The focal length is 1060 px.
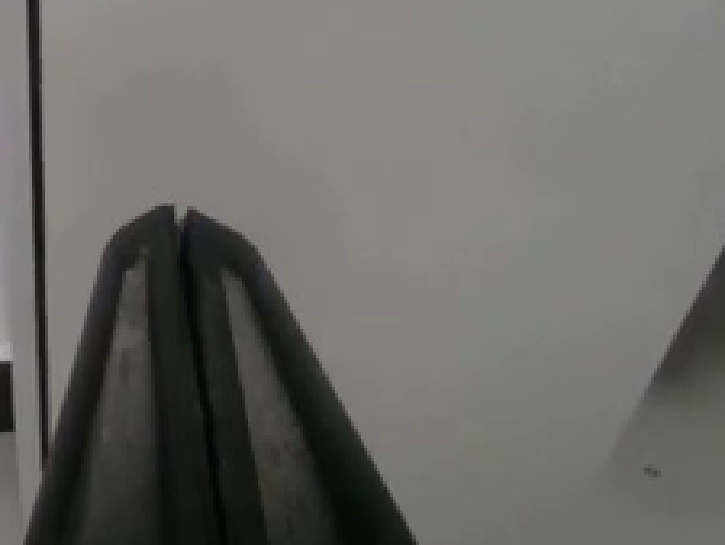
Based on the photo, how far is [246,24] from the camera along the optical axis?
0.32m

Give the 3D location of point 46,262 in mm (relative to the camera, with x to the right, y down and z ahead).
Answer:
(-106, -4, 343)

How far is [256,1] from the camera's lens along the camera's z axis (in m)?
0.31

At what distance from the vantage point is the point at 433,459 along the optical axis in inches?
19.56

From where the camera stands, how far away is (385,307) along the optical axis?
42.0 cm

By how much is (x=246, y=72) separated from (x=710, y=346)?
59.5 centimetres

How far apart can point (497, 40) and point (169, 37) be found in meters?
0.11

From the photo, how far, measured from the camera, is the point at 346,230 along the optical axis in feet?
1.27

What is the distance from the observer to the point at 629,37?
1.211ft

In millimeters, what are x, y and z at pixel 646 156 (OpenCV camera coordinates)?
(96, -41, 407)

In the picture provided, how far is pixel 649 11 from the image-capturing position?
0.36 meters

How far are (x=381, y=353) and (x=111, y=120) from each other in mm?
164

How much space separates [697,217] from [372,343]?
0.422 ft

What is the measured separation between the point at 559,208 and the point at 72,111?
0.19 m

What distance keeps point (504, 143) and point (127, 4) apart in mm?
145

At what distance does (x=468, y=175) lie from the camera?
38.8cm

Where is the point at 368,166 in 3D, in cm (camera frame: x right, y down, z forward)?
(0.0, -3.6, 37.0)

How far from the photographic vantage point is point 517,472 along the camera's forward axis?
523mm
